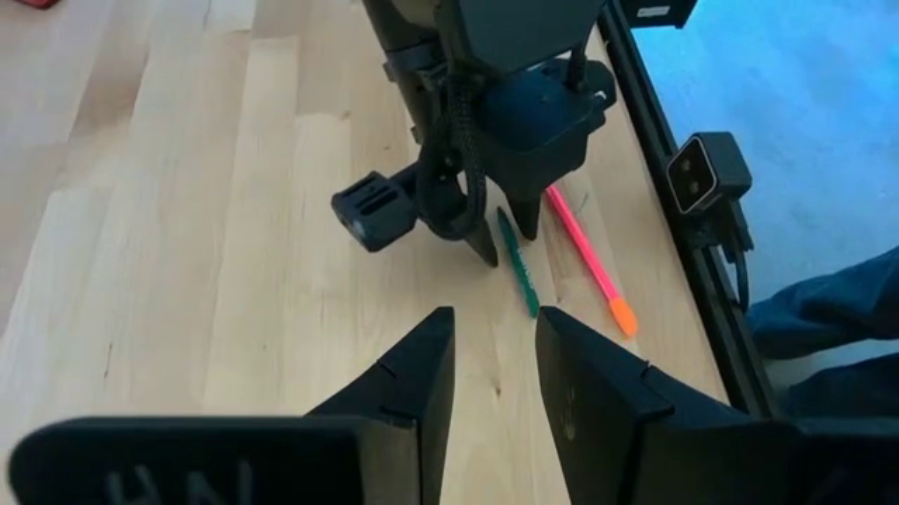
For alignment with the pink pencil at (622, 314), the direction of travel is right.
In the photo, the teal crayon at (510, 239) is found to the right of the gripper.
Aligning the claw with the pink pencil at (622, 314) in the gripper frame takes 10.4 cm to the right and 8.6 cm down.
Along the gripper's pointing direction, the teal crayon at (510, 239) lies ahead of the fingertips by 22.3 cm.
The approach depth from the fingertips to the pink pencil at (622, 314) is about 18.0 cm.
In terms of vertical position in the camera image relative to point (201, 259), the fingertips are further down.
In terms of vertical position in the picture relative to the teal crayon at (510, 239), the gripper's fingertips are further down.
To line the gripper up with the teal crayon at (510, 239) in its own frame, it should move 3.1 cm to the right and 4.6 cm down.
